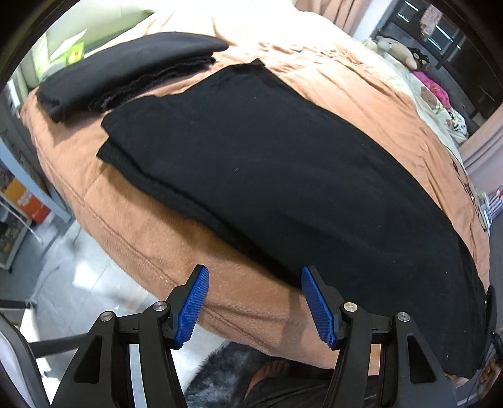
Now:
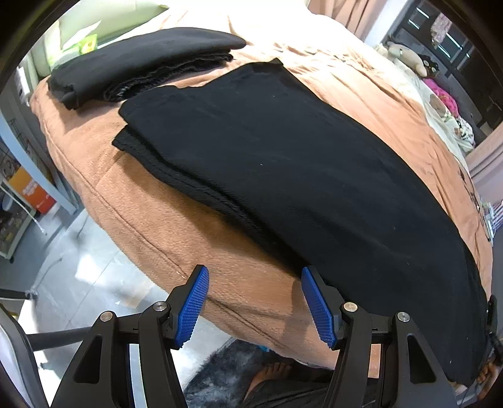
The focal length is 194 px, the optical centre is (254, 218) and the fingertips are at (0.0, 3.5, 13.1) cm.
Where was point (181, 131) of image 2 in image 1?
[160, 141]
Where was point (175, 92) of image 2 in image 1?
[155, 101]
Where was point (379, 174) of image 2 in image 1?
[366, 172]
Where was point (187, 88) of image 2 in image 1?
[167, 96]
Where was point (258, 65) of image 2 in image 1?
[238, 67]
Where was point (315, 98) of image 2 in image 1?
[298, 97]
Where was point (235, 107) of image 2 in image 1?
[214, 112]
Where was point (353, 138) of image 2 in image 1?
[337, 136]
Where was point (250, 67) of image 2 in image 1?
[231, 69]
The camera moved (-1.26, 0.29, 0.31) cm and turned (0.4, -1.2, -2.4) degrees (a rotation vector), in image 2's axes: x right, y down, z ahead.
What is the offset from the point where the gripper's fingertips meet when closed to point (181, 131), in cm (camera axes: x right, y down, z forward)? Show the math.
Same point in image 1: (160, 141)
Lens distortion: too large to triangulate
Depth by eye ~ 12.5 cm
Right of the camera ~ -5.3 cm
Down from the camera ~ -6.3 cm
From the fingertips = (right, down, depth) - fingertips = (-5.3, -6.3, 12.5) - (0.0, 3.5, 13.1) = (-5.3, -9.8, -0.6) cm
Is that point where the fingertips would close? no
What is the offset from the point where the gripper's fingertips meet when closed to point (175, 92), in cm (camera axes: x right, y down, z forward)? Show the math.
Same point in image 1: (155, 101)
Lens distortion: too large to triangulate
Depth by eye ~ 14.0 cm
Right of the camera ~ -7.2 cm
Down from the camera ~ -11.5 cm
From the fingertips = (right, down, depth) - fingertips = (-7.2, -11.5, 14.0) - (0.0, 3.5, 13.1) = (-7.2, -15.0, 0.9) cm
Is that point where the fingertips would close? no
